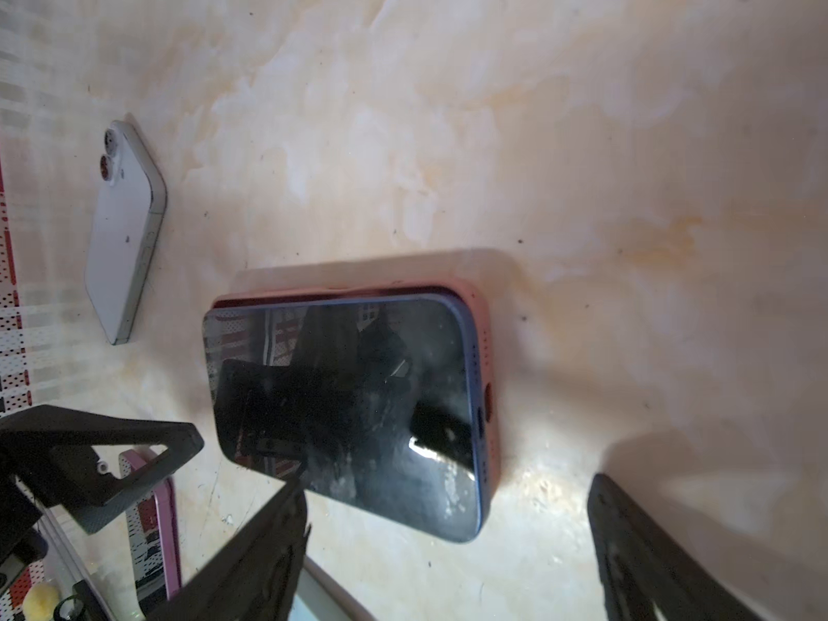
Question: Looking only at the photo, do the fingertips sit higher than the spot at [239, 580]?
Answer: yes

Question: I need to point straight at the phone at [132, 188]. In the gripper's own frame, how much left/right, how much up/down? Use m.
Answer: left: 0.191, then up: 0.050

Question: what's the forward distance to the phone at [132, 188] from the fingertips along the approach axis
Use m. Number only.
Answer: 0.164

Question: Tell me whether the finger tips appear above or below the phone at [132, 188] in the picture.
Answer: below

